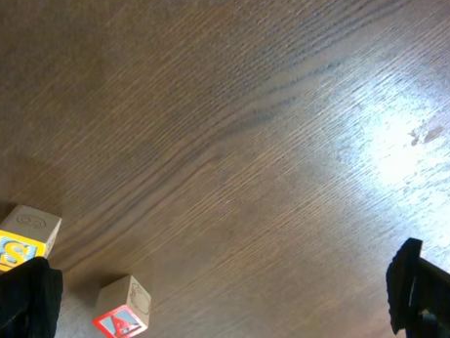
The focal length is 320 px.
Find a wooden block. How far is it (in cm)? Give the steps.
Location: (123, 305)
Opposite edges: (96, 304), (150, 309)
Apparent size = sqrt((150 - 96)**2 + (309 - 304)**2) = 54 px
True size ~ 4.0 cm
Distance from the camera = focal length * true size / apparent size = 320 * 4.0 / 54 = 23.7 cm
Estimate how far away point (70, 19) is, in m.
0.177
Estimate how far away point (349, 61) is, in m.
0.201
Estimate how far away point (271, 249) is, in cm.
25.2
